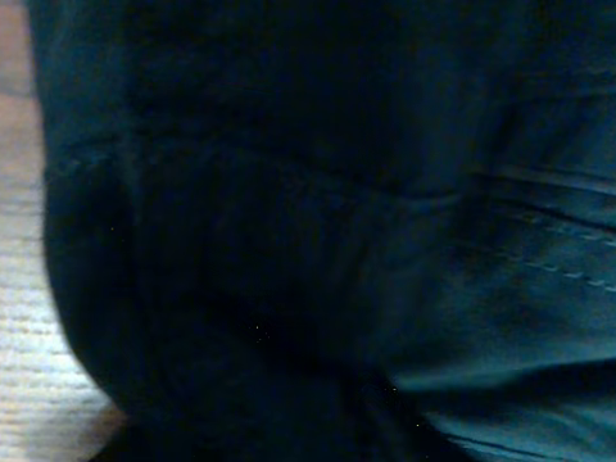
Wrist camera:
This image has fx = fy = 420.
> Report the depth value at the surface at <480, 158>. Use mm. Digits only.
90
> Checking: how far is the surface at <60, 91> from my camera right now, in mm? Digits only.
71
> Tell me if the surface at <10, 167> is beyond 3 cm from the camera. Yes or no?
Yes
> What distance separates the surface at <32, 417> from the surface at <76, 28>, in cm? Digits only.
8.6
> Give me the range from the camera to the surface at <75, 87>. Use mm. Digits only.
71
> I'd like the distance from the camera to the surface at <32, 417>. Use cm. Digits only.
9.3
